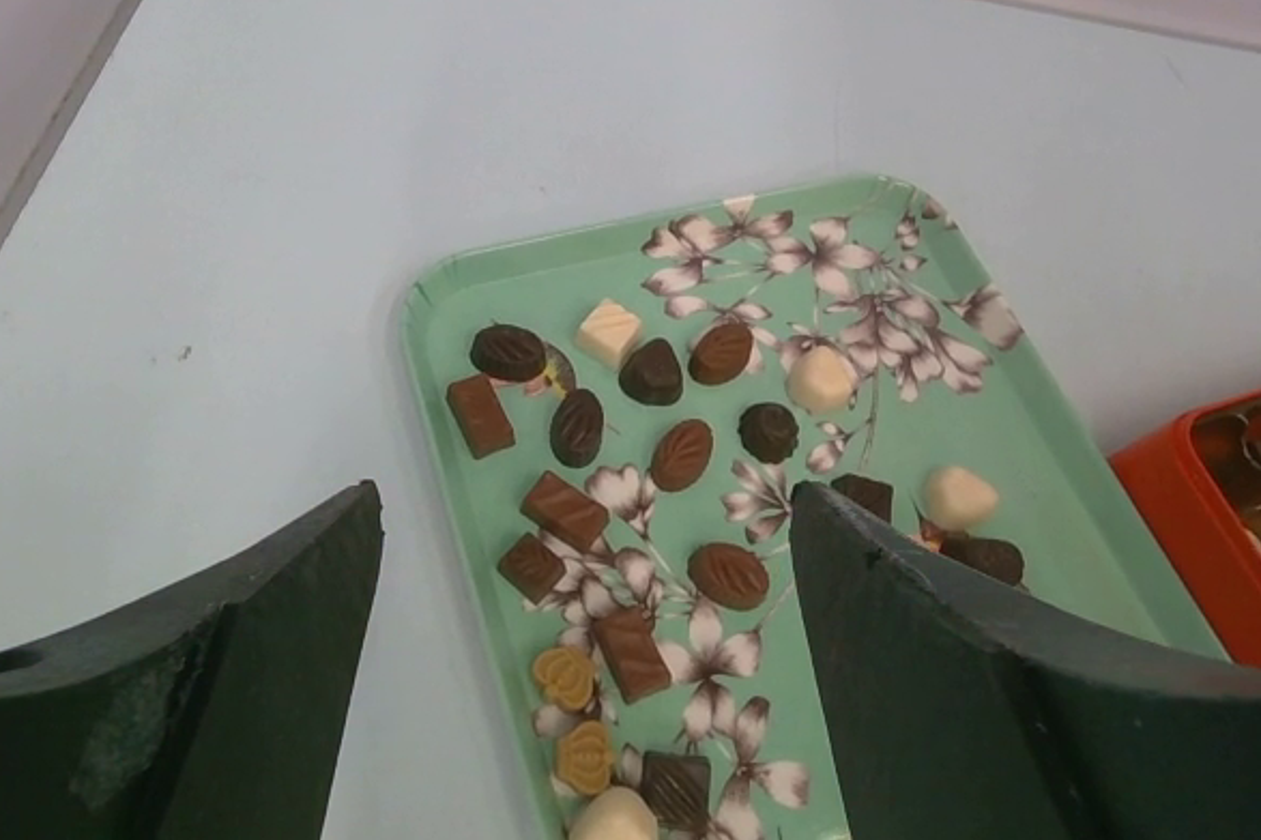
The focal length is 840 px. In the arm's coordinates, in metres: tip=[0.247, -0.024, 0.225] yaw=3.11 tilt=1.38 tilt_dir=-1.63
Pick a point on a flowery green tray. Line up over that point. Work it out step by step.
Flowery green tray: at (851, 263)
Where the gripper would land: (534, 700)
Offset right in the picture: about 0.168 m
Offset up in the picture: about 0.229 m
Picture right, in the arm's axes = (cos(yaw), sin(yaw)) = (cos(3.11), sin(3.11)) = (-1.000, 0.032)
Picture up, in the arm's axes = (-sin(yaw), cos(yaw)) = (-0.032, -1.000)
Move = offset right * picture right + offset up * picture up = 0.168 * (-1.000, 0.032) + 0.229 * (-0.032, -1.000) = (-0.175, -0.224) m
New position = tip + move = (0.247, -0.024) + (-0.175, -0.224) = (0.072, -0.248) m
Length of the move = sqrt((-0.175)^2 + (-0.224)^2) = 0.284 m
Lined up before moving (within 0.02 m)? 0.284 >= 0.02, so no
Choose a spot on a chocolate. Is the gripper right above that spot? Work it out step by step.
Chocolate: at (473, 402)
Where the gripper would land: (534, 700)
Offset right in the picture: about -0.031 m
Offset up in the picture: about 0.126 m
Picture right, in the arm's axes = (cos(yaw), sin(yaw)) = (cos(3.11), sin(3.11)) = (-1.000, 0.032)
Picture up, in the arm's axes = (-sin(yaw), cos(yaw)) = (-0.032, -1.000)
Move = offset right * picture right + offset up * picture up = -0.031 * (-1.000, 0.032) + 0.126 * (-0.032, -1.000) = (0.027, -0.127) m
New position = tip + move = (0.247, -0.024) + (0.027, -0.127) = (0.274, -0.151) m
Length of the move = sqrt(0.027^2 + (-0.127)^2) = 0.130 m
Lined up (within 0.02 m)? 0.130 >= 0.02, so no
